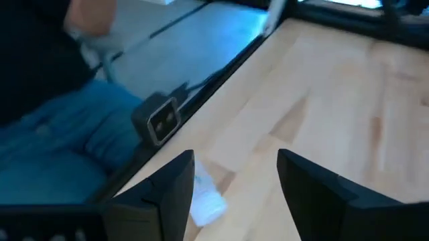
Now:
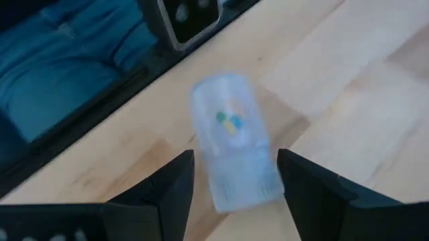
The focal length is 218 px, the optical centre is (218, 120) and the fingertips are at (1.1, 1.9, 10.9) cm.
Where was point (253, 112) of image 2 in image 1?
[205, 174]
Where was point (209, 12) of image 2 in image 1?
[173, 122]
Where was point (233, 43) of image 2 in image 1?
[188, 135]
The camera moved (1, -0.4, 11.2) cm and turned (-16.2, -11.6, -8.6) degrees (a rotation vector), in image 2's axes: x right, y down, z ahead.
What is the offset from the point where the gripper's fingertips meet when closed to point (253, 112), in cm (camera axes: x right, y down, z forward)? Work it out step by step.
Same point in image 1: (205, 174)
Lens distortion: small
Corrected for the turn = (205, 174) rotated by (16.2, 11.6, 8.6) degrees = (246, 112)
Parallax in x = 246 - 253 = -7 px, too small to triangulate
Depth by eye ≈ 11.3 cm
Right of the camera = (x - centre x) * depth / focal length = (253 - 218) * 11.3 / 218 = 1.8 cm
Down from the camera = (y - centre y) * depth / focal length = (112 - 120) * 11.3 / 218 = -0.4 cm
Offset = (right, down, depth) - fingertips = (1.8, -0.4, 11.3) - (1.1, 1.9, 10.9) = (0.7, -2.3, 0.4) cm
If I closed now, would that point be between the fingertips? no
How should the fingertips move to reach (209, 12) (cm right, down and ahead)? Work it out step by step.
Same point in image 1: (173, 122)
Lens distortion: small
Corrected for the turn = (173, 122) rotated by (16.2, 11.6, 8.6) degrees = (222, 56)
Parallax in y = 56 - 12 = 44 px
Pixels from centre = 56 - 120 = -64 px
Depth = (focal length * move down - pixels from centre * move ahead) / parallax = (218 * (-0.4) - (-64) * 11.2) / 44 = (-87.2 - (-716.8)) / 44 = 629.6 / 44 = 14.3 cm
Right of the camera = (x - centre x) * depth / focal length = (209 - 218) * 14.3 / 218 = -0.6 cm
Down from the camera = (y - centre y) * depth / focal length = (12 - 120) * 14.3 / 218 = -7.1 cm
Offset = (right, down, depth) - fingertips = (-0.6, -7.1, 14.3) - (1.1, 1.9, 10.9) = (-1.7, -9.0, 3.4) cm
If I closed now, would that point be between the fingertips? no
